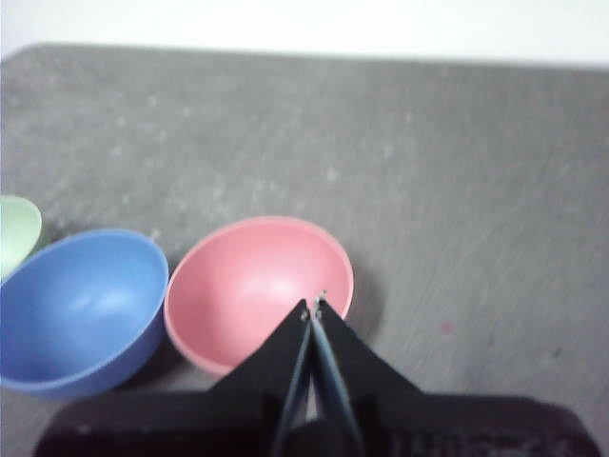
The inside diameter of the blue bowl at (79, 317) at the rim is 13.8 centimetres.
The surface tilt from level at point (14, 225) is 61 deg.
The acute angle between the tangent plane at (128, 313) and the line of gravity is 74 deg.
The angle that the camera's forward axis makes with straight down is 44 deg.
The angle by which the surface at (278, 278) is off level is 45 deg.
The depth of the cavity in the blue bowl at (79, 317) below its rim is 6.7 centimetres.
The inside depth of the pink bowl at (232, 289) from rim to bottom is 6.6 centimetres.
